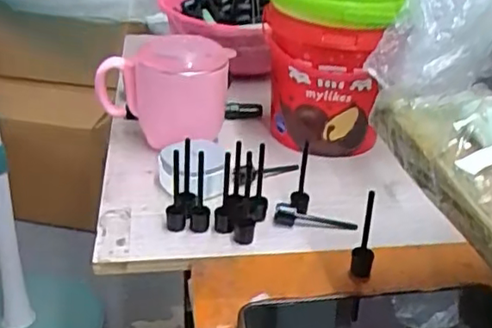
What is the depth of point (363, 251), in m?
0.40
